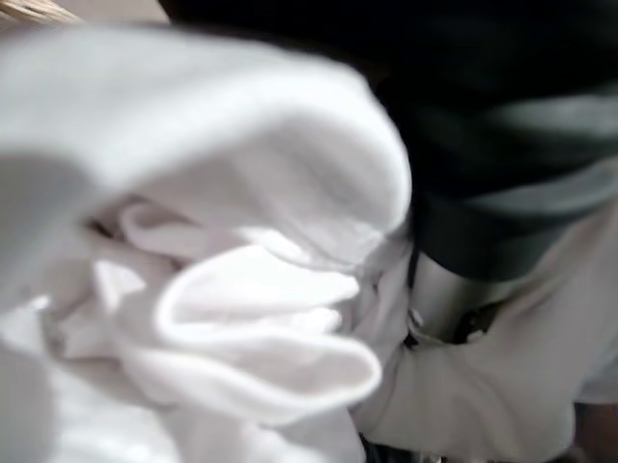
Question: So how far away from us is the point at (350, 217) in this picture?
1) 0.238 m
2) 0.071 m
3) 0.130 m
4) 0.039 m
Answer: 2) 0.071 m

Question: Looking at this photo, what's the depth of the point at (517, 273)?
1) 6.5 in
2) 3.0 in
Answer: 2) 3.0 in

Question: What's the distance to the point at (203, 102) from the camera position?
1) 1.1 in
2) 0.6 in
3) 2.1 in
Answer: 3) 2.1 in

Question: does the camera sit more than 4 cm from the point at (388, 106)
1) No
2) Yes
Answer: 2) Yes

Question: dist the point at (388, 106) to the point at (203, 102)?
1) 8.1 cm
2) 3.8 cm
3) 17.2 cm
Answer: 2) 3.8 cm

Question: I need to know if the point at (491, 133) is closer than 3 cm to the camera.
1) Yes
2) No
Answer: 2) No

